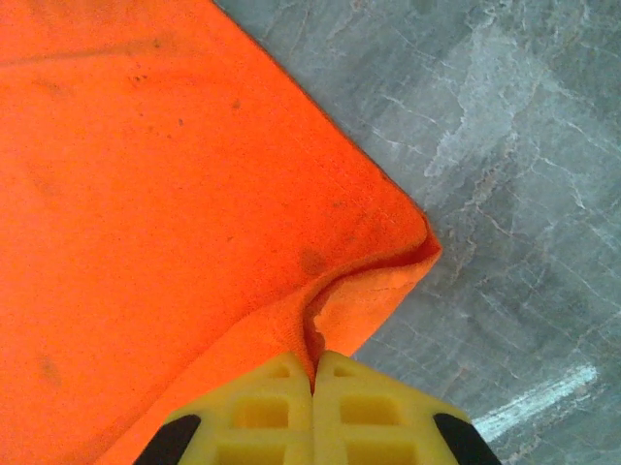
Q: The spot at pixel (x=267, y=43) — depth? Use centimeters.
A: 18.3 cm.
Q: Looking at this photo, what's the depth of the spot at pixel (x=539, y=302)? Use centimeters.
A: 15.2 cm.
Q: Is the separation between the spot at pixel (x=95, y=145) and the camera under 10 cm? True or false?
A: False.
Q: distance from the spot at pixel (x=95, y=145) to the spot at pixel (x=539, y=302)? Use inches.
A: 9.9 in.
